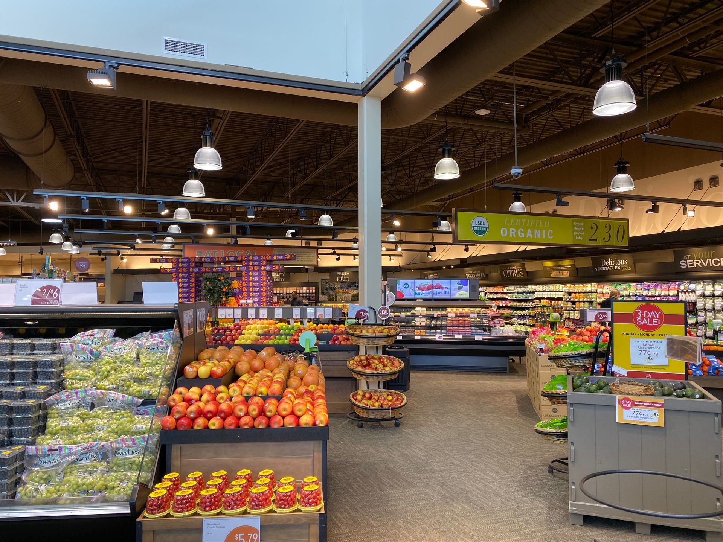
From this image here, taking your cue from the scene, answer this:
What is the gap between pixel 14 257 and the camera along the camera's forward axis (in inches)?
945

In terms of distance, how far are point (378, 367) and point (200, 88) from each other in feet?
15.3

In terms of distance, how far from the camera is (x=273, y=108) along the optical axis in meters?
7.07

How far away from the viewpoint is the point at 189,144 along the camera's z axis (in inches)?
469

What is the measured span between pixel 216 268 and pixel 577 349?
12.8 metres

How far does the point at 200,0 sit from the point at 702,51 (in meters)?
7.45

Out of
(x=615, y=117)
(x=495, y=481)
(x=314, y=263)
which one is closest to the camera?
(x=495, y=481)

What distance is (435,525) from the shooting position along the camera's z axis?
3.24m

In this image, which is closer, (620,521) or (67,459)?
(67,459)

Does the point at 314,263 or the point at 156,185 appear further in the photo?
the point at 314,263

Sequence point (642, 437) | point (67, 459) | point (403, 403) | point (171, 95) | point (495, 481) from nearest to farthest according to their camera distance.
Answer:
1. point (67, 459)
2. point (642, 437)
3. point (495, 481)
4. point (403, 403)
5. point (171, 95)

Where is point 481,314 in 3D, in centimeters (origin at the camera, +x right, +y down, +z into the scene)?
(266, 97, 1040)

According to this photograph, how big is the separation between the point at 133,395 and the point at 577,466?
308 cm

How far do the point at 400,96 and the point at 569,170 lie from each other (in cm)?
969

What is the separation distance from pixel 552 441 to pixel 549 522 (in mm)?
1296

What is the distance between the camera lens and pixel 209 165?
6.16 meters

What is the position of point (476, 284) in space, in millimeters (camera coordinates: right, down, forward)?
(2651, 307, 10758)

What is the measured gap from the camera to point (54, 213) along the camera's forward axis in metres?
17.8

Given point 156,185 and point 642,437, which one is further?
point 156,185

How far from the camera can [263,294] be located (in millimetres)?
14219

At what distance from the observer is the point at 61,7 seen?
4.50m

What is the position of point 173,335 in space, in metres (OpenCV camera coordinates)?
(-1.31, 0.45, 3.26)

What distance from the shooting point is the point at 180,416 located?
2824mm
